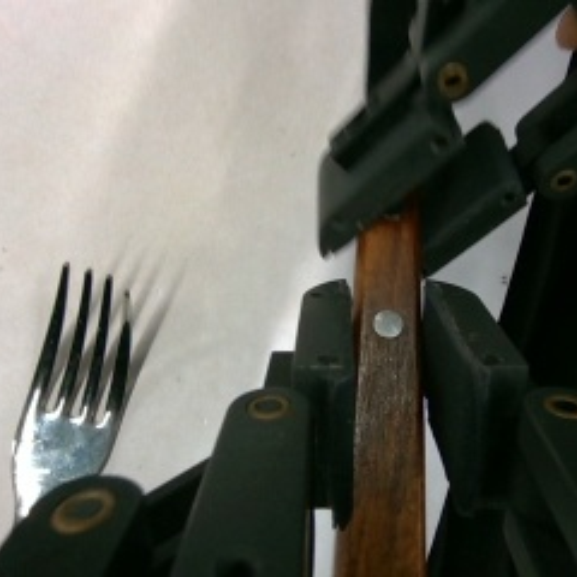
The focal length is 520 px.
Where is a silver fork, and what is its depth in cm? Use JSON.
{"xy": [66, 436], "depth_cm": 13.9}
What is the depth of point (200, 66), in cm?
16.0
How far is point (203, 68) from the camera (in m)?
0.16
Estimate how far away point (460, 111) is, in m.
0.18
